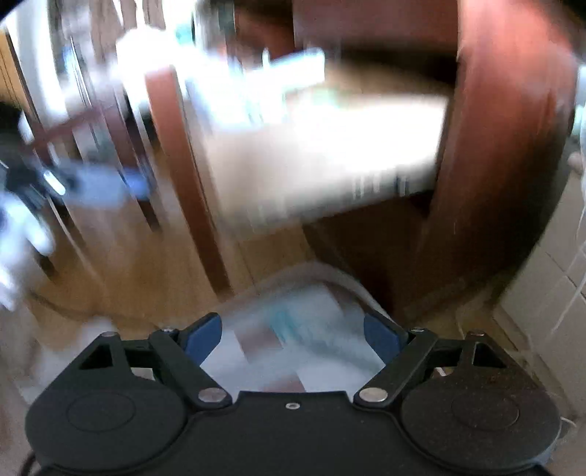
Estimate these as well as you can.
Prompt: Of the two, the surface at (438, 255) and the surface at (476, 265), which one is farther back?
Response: surface at (476, 265)

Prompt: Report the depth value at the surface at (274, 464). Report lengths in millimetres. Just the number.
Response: 37

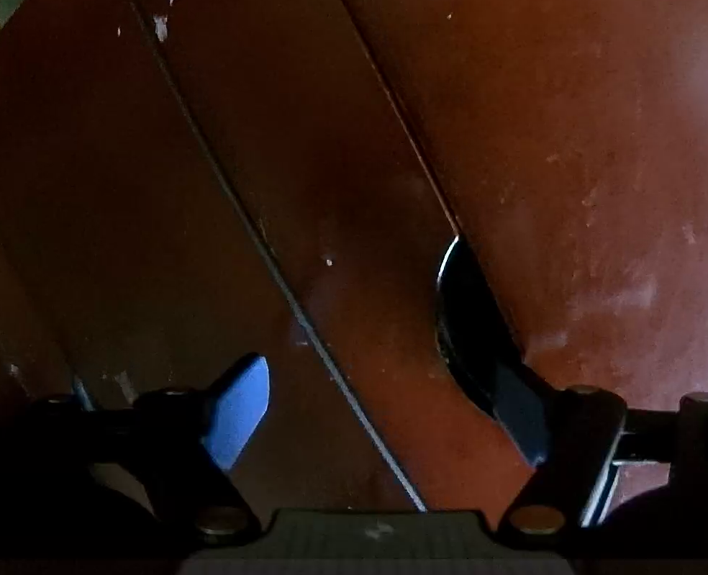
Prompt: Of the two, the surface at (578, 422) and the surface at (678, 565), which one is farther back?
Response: surface at (578, 422)

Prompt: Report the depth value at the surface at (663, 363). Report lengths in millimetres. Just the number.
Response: 146

